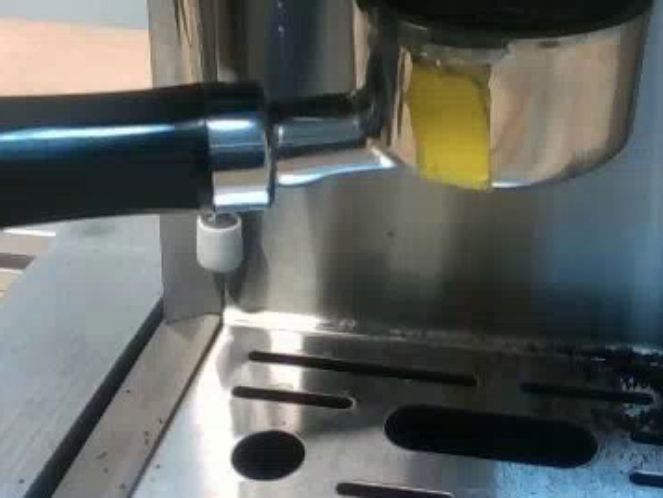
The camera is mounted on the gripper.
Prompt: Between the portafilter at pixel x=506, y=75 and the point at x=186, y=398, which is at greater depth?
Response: the point at x=186, y=398

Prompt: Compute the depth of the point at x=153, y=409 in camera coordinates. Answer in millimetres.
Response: 318 millimetres

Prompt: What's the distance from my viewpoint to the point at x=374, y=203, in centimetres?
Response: 32.0 centimetres

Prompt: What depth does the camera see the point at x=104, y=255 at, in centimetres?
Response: 39.4 centimetres

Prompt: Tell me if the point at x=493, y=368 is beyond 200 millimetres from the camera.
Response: yes

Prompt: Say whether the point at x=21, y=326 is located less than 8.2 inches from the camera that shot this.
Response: no

